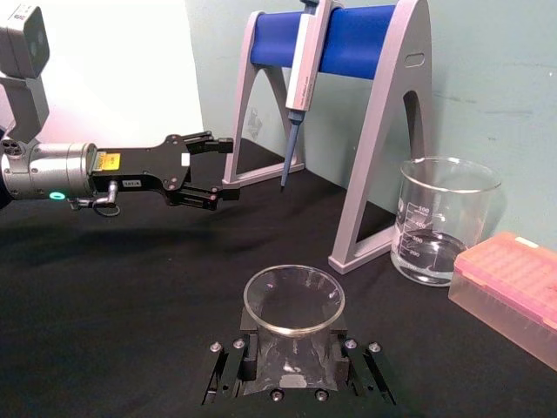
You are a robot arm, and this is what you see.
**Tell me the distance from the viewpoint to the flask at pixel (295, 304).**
about 169mm

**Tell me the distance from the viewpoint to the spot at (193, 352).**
about 300mm

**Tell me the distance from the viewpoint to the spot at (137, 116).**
about 976mm

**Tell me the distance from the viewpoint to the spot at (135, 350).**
about 302mm

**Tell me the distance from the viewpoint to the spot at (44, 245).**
about 458mm

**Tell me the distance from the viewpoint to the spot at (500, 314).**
about 304mm

